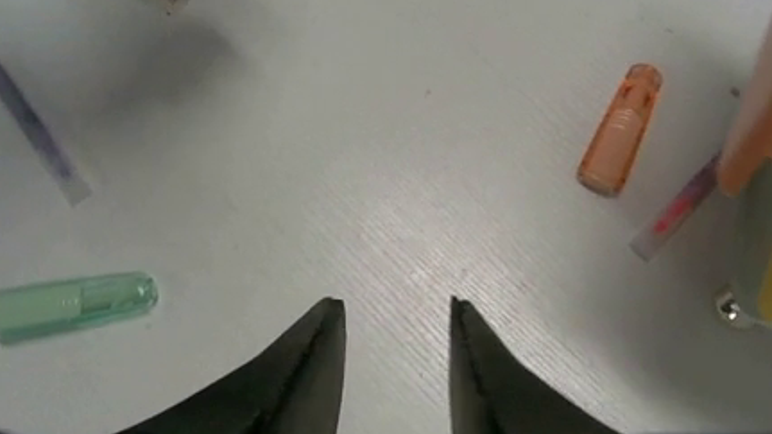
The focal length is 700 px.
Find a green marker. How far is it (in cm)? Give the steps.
Position in the image: (40, 309)
Endpoints: (68, 280), (76, 329)
Span in pixels = sqrt((76 - 68)^2 + (329 - 280)^2) = 50 px
True span: about 2.7 cm
Depth = focal length * true span / span in pixels = 700 * 2.7 / 50 = 37.8 cm
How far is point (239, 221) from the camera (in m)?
0.396
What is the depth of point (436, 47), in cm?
43.3
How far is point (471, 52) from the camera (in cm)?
43.2
